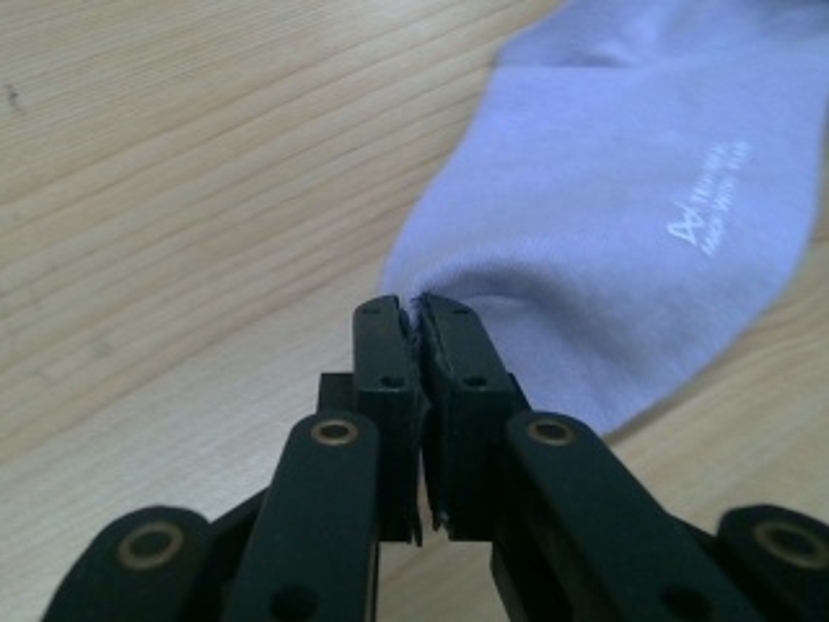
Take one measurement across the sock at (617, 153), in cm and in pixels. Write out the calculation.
Actual size ~ 9.7 cm
Edges: (490, 81), (798, 257)
Size in the image = sqrt((798 - 490)**2 + (257 - 81)**2) = 355 px
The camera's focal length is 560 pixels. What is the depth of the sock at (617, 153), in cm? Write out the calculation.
Depth = focal length * actual size / size in the image = 560 * 9.7 / 355 = 15.3 cm
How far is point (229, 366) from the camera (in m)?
0.148
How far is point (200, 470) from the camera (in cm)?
13.8
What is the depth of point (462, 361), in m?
0.083
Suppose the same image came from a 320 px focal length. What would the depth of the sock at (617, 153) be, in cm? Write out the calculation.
Depth = focal length * actual size / size in the image = 320 * 9.7 / 355 = 8.7 cm
